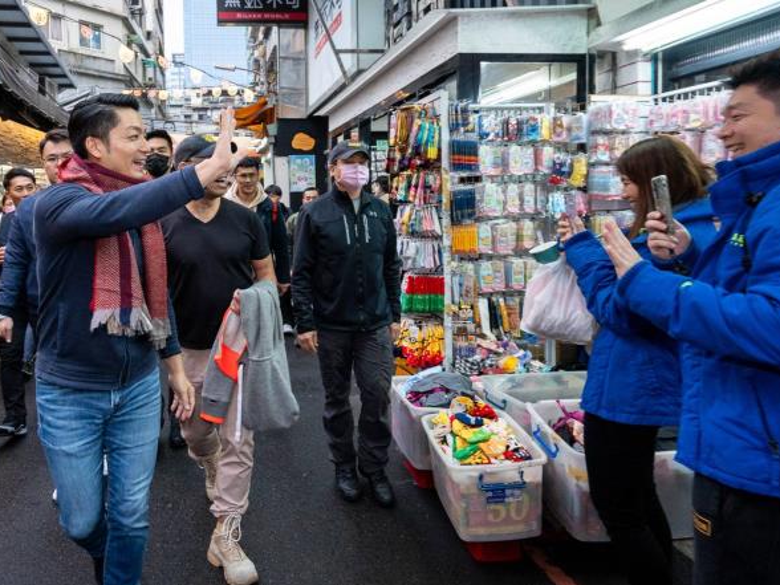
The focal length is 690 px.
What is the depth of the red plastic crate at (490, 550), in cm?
357.2
